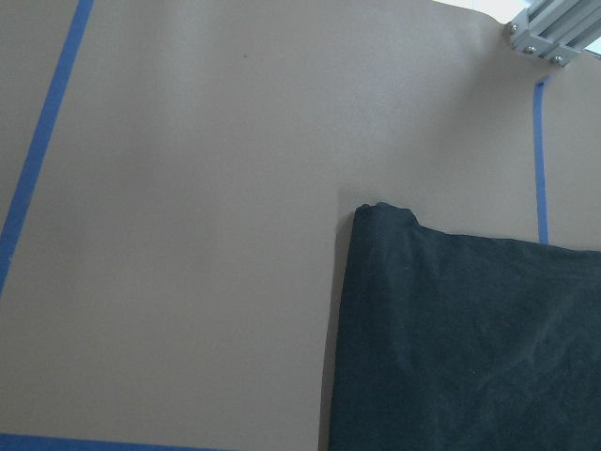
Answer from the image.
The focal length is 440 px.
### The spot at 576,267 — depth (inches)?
14.8 in.

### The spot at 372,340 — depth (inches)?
11.7 in.

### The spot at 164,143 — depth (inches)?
12.0 in.

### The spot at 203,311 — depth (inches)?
11.1 in.

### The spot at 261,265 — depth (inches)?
11.9 in.

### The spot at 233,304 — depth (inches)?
11.4 in.

